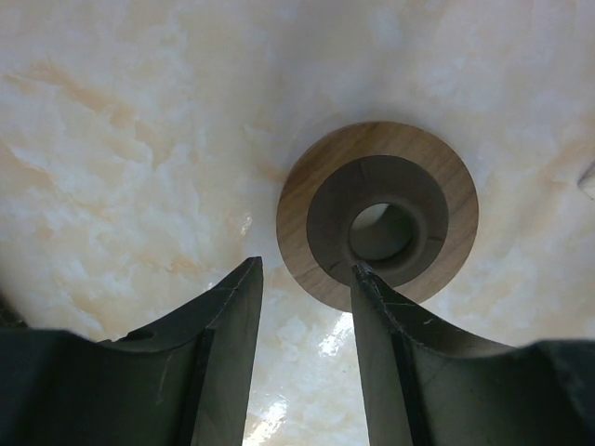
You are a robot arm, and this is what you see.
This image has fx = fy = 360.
### the spot at 403,420 vs the dripper at 321,181, which is further away
dripper at 321,181

### What's the depth to the spot at 274,32 in mm?
163

### What's the distance from my viewpoint to the spot at 14,63 in mm?
167

